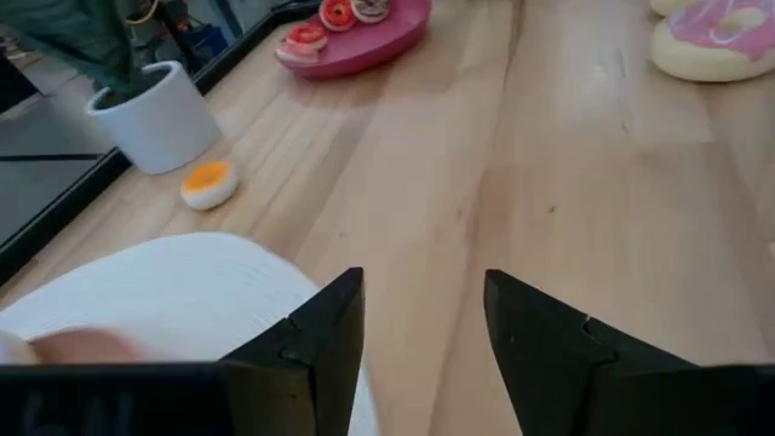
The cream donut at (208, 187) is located 26.6 cm from the end effector's fingertips.
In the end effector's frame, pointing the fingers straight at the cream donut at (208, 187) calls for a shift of 15.9 cm left and 2.6 cm down.
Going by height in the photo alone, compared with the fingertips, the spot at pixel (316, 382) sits lower.
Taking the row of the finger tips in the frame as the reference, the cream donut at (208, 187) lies above it.
